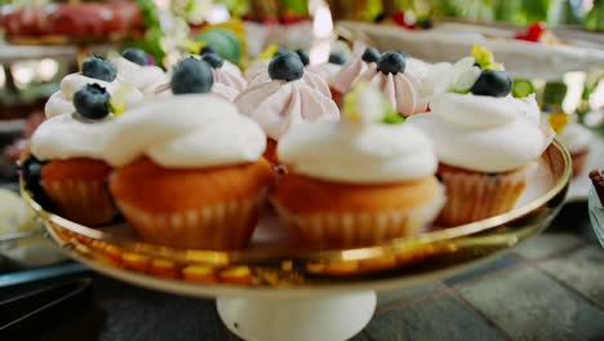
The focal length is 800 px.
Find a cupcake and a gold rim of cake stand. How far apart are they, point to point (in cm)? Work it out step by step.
Cupcake: pixel (189, 167), depth ≈ 33.2 cm
Gold rim of cake stand: pixel (354, 253), depth ≈ 31.7 cm
Offset across the image ≈ 7.6 cm
Depth offset = 33.2 - 31.7 = 1.5 cm
Distance = √(offset across the image² + depth offset²) = √(7.6² + 1.5²) = 7.7 cm
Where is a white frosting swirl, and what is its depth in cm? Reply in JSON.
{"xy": [185, 133], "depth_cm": 33.1}
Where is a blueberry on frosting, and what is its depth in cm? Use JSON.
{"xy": [191, 76], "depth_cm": 34.1}
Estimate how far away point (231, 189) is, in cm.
33.8
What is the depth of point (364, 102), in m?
0.314
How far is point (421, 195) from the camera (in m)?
0.334
